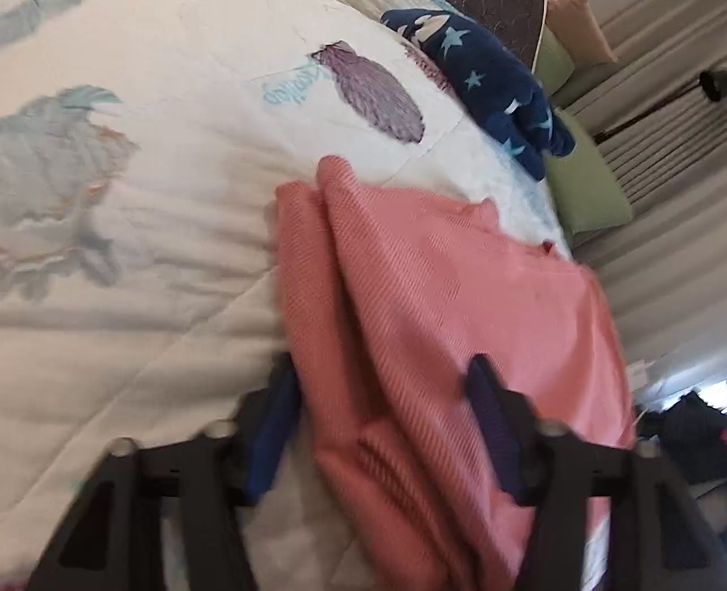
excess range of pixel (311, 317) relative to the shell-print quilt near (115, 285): 1.1 inches
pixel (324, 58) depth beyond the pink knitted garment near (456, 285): 2.1 inches
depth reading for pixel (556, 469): 2.4 inches
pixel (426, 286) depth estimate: 5.8 inches
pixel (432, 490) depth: 3.9 inches
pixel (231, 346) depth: 4.2 inches
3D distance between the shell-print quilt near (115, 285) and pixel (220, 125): 3.5 inches
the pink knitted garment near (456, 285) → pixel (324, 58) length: 7.7 inches
